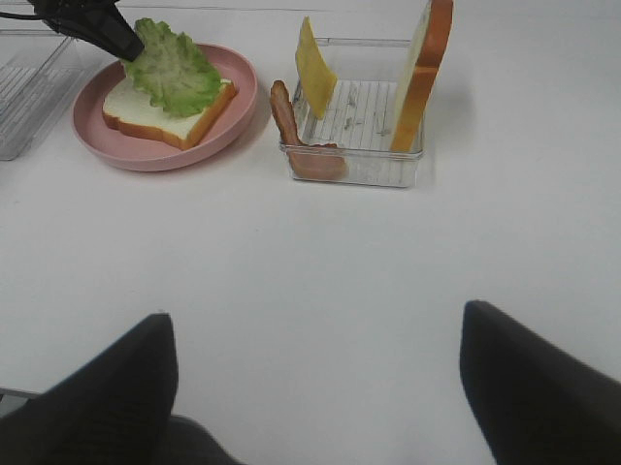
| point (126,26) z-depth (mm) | 470 |
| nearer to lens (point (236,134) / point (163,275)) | point (163,275) |
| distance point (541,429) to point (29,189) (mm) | 533 |
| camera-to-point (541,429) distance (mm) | 84 |
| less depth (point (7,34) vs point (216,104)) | point (216,104) |
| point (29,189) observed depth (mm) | 500 |
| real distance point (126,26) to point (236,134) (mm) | 143 |
